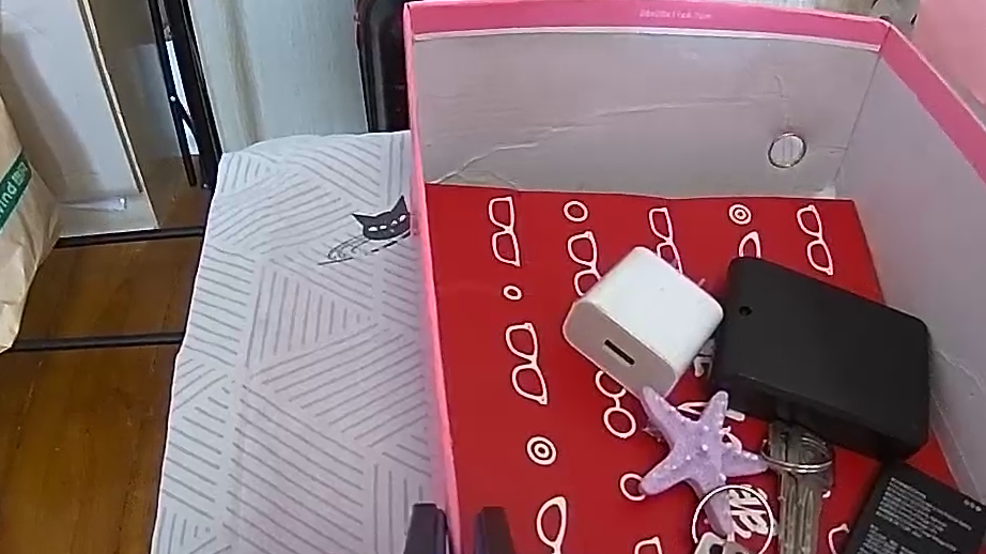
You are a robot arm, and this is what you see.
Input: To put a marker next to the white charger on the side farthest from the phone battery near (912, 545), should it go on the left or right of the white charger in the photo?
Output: left
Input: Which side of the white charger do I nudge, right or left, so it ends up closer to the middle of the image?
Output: right
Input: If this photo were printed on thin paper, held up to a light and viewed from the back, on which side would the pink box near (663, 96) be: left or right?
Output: left
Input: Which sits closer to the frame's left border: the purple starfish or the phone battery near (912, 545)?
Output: the purple starfish
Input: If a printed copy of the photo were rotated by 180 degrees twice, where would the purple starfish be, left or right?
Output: right
